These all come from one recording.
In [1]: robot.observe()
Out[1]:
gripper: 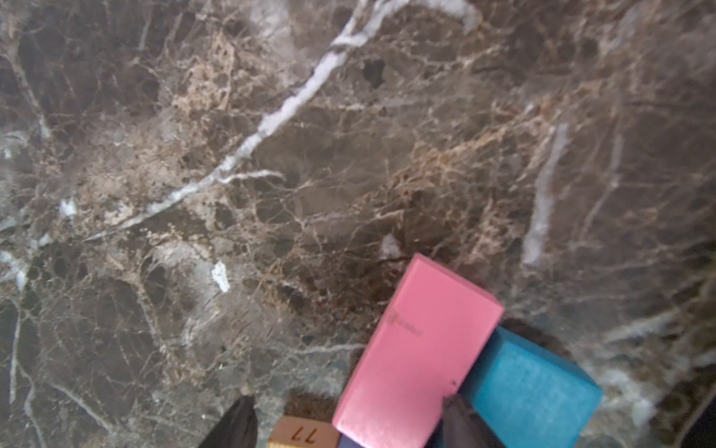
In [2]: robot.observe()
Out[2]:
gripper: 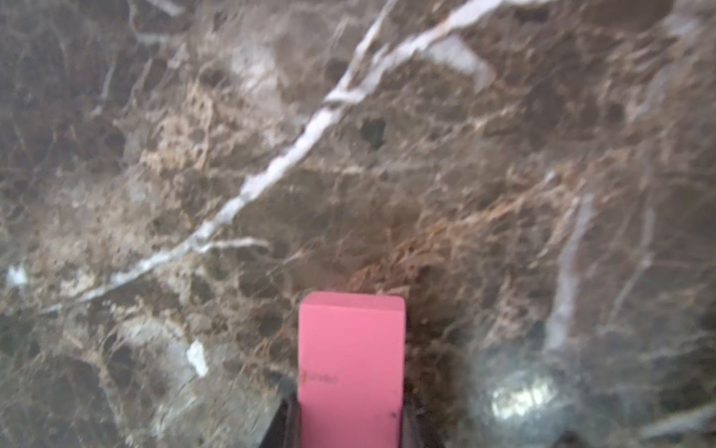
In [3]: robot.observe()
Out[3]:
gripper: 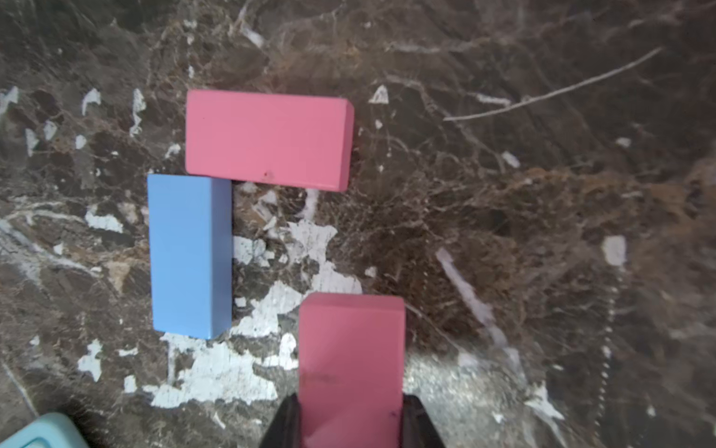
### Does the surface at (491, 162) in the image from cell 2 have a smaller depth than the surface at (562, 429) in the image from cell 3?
yes

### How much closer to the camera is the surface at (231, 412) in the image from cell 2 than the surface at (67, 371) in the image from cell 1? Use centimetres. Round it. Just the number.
4

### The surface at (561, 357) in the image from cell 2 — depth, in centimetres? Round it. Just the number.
9

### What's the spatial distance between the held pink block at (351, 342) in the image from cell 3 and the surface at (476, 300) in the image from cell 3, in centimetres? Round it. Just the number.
6

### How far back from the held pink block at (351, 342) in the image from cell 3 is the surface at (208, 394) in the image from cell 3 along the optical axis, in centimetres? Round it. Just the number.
7

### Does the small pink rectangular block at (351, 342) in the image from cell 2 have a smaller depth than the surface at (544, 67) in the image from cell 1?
yes

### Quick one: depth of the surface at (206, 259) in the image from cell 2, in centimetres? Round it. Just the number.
10

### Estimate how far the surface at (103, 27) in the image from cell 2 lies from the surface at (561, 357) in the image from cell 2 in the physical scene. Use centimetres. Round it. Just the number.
17

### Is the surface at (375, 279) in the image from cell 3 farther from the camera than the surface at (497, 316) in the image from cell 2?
yes

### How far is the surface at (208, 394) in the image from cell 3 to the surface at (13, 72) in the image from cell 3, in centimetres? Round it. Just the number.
17

